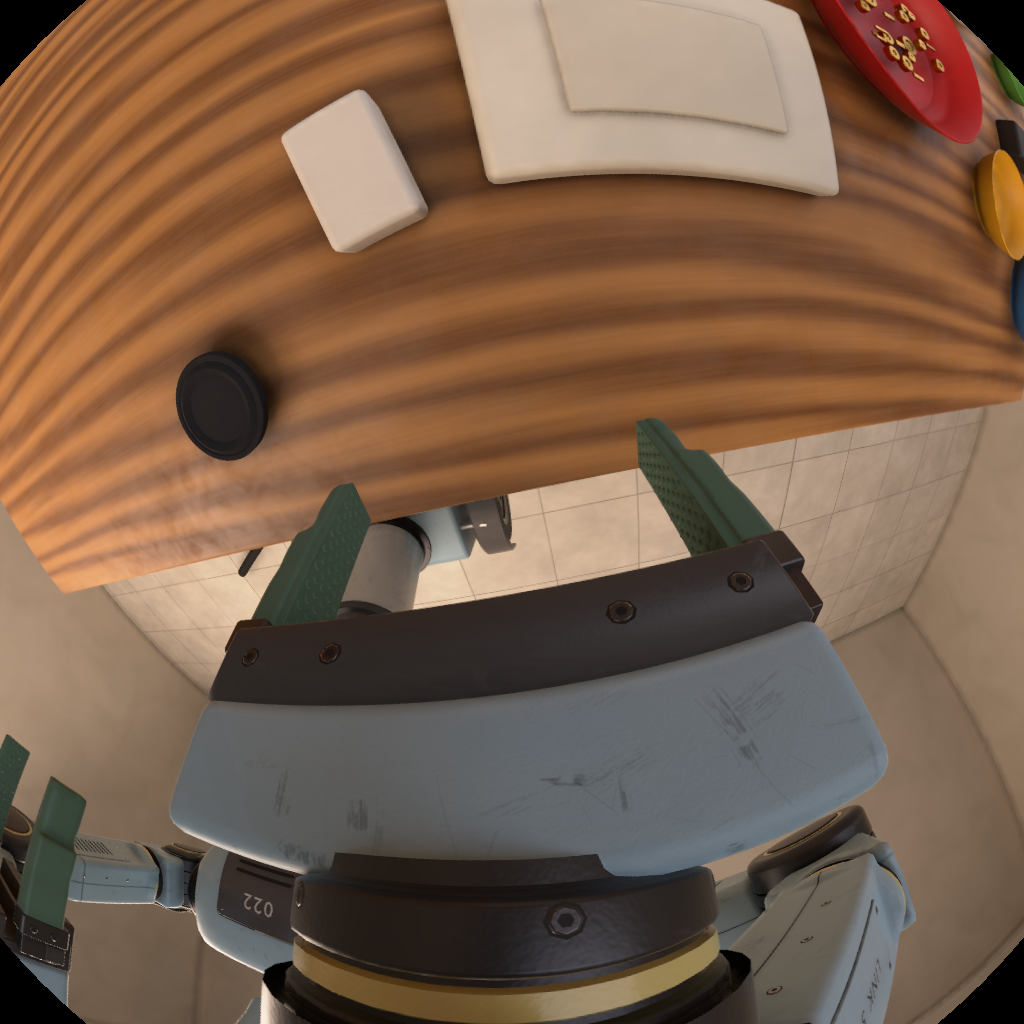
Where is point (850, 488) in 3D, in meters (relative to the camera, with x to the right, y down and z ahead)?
(1.467, -0.102, 1.304)

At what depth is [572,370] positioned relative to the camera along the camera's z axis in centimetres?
28.0

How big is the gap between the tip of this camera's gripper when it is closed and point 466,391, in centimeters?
15.6

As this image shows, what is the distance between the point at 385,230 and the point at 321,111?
0.097m

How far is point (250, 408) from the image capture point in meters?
0.254

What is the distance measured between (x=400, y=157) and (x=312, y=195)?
0.057 meters

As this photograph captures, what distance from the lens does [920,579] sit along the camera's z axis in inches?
69.19

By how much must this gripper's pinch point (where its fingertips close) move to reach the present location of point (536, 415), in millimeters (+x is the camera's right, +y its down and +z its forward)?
(25, -58, 148)

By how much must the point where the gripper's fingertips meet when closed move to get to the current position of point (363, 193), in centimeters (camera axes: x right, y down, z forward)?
(-7.9, -16.8, 1.7)

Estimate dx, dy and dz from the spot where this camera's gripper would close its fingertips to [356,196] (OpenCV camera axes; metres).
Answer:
(-0.083, -0.167, 0.017)

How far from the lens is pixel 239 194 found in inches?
7.00

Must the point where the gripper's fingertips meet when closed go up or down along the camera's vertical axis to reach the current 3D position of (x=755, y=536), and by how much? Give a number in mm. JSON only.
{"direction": "down", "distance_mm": 21}

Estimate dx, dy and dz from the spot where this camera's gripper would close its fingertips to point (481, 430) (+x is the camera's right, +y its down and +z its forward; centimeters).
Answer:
(-1.7, -4.8, 15.3)

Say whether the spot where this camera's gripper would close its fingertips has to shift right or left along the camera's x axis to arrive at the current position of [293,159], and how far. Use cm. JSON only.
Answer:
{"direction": "left", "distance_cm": 12.4}

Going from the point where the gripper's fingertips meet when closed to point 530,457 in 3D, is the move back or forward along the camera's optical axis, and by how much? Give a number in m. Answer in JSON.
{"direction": "forward", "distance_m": 0.169}

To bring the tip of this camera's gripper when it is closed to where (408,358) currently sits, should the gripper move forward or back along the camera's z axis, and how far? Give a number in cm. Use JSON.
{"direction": "forward", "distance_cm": 11.7}

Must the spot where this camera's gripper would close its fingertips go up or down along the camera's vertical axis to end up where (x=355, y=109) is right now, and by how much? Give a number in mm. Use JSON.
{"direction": "up", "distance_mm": 216}

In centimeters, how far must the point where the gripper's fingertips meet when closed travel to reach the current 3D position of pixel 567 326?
16.5

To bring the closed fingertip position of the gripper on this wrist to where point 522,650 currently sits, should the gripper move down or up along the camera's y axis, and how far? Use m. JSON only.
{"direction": "down", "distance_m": 0.036}

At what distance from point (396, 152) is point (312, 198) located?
5.6 cm
